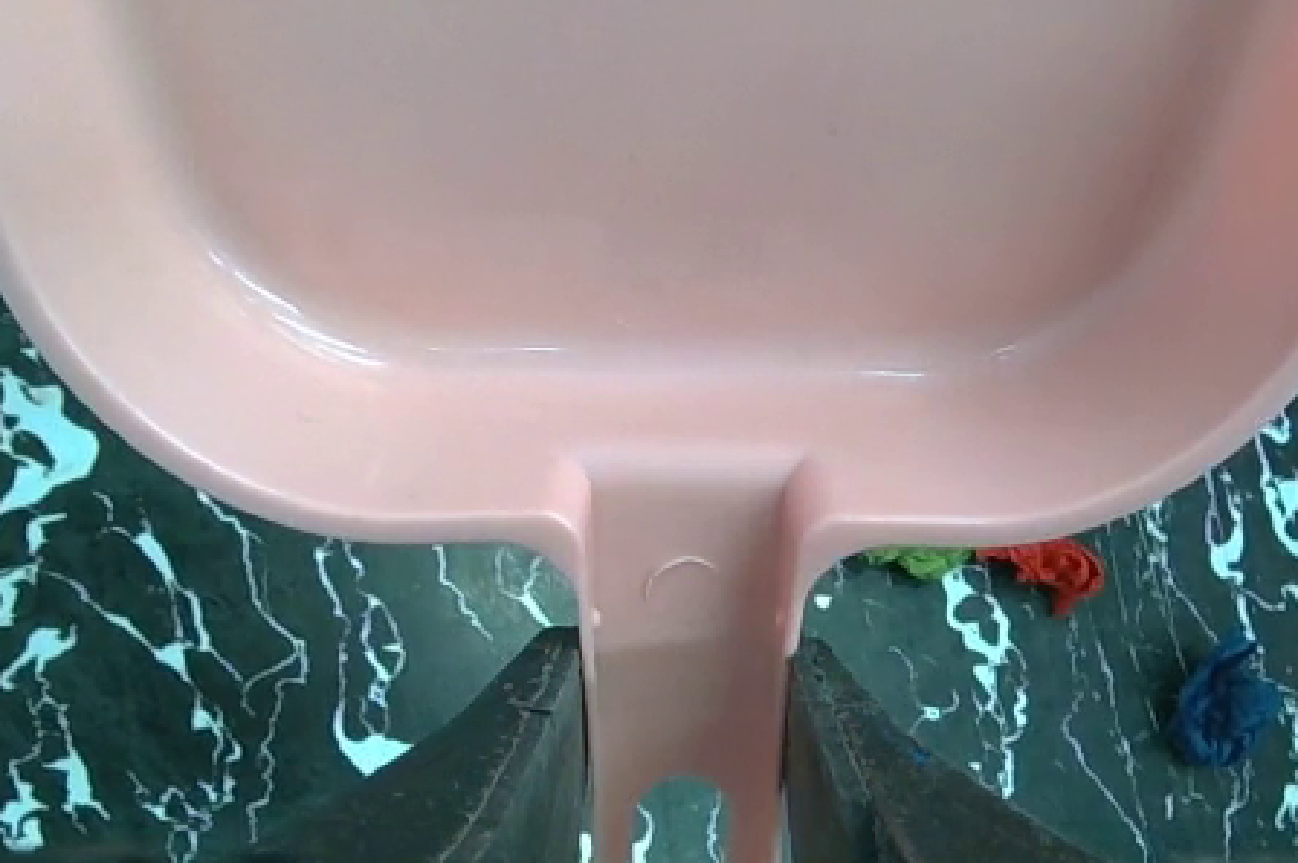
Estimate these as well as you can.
Side to side, the width of the dark blue scrap at column 1227, row 699 is about 3 cm.
The length of the dark blue scrap at column 1227, row 699 is about 5 cm.
The Euclidean distance from the dark blue scrap at column 1227, row 699 to the red scrap at column 1058, row 566 measures 9 cm.
